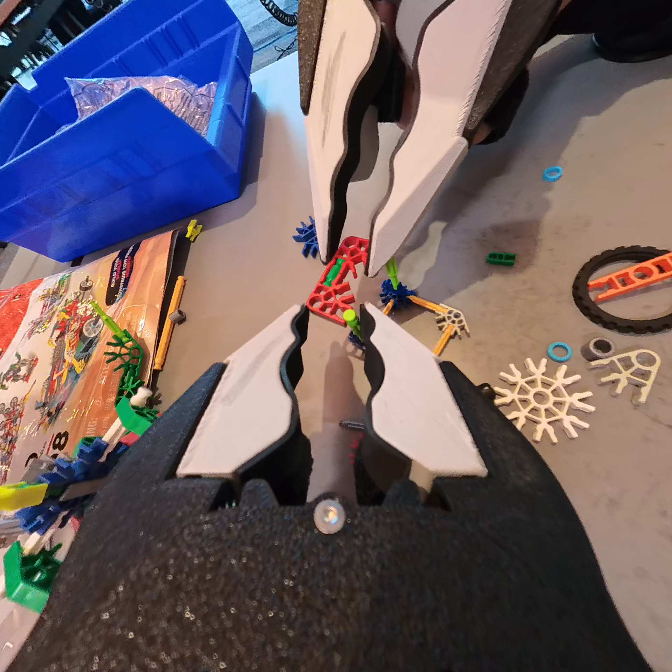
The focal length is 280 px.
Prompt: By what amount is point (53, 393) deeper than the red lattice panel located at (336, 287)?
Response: Roughly 4.6 inches farther from the camera.

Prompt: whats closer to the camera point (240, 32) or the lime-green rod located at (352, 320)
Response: The lime-green rod located at (352, 320), it seems.

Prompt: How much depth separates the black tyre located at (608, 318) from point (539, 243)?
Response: By about 1.2 inches.

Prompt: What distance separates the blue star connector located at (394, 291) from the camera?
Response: Depth: 6.7 inches.

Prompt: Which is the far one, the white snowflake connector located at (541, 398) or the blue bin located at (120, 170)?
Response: the blue bin

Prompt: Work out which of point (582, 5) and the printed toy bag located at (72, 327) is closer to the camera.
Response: Point (582, 5), by the look of it.

